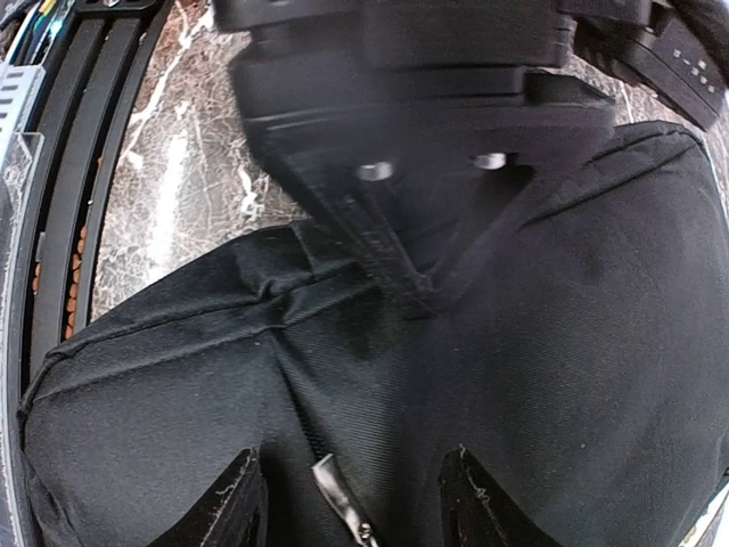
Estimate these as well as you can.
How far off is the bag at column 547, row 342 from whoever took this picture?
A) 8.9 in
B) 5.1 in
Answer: B
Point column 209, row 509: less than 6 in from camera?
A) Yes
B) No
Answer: A
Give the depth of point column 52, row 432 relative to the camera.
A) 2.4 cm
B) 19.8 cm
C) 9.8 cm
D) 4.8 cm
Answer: C
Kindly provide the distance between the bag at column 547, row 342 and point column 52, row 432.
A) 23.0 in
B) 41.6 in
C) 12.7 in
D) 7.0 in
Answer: D
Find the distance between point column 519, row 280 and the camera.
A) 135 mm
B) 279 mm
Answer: A
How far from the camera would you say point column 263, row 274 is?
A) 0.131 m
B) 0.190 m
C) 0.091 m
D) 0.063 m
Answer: A
